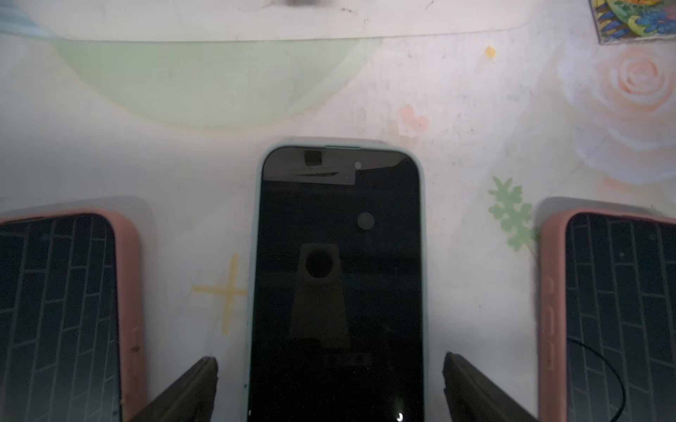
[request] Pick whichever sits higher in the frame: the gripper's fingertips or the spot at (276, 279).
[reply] the spot at (276, 279)
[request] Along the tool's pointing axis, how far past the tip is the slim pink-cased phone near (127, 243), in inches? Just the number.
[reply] 0.9
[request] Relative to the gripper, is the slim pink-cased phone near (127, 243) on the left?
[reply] yep
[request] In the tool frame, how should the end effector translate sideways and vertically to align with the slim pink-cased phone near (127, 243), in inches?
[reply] 3.3 left, 1.5 up
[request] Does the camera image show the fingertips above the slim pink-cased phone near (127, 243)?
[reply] nope
